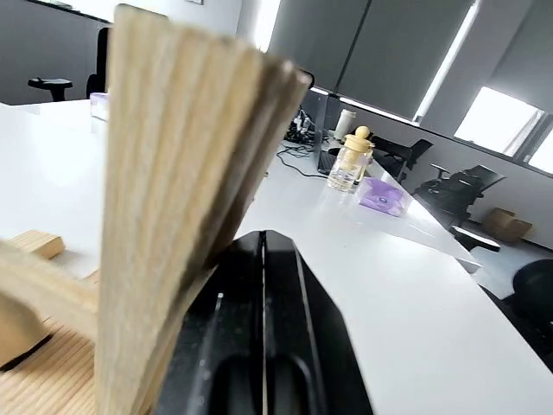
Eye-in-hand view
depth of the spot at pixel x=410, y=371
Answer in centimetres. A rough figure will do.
That's 29 cm.
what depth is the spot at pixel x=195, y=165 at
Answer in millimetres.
Maybe 62 mm.
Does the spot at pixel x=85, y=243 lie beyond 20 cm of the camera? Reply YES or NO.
YES
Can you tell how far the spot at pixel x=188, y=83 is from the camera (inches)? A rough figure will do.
Approximately 2 in.
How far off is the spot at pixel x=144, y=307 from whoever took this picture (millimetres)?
Somewhere near 82 mm.
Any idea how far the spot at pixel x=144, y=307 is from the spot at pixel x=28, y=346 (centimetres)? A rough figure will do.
It's about 17 cm.
